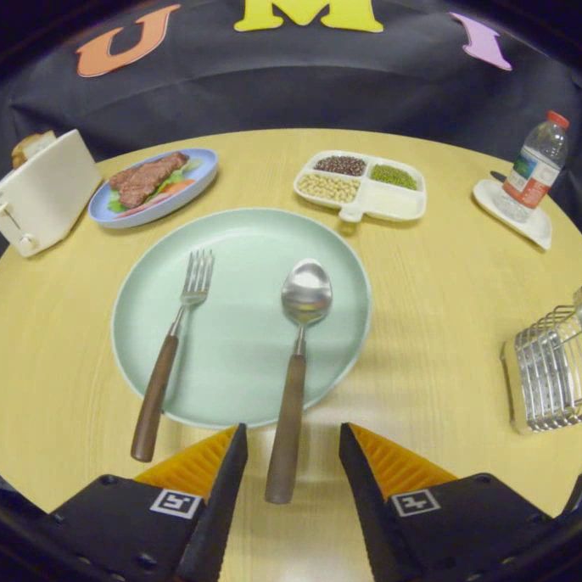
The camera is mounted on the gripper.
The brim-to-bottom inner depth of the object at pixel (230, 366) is 2.1 cm.
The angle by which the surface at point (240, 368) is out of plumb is 86 degrees.
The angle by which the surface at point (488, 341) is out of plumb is 90 degrees.
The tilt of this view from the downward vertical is 34 degrees.
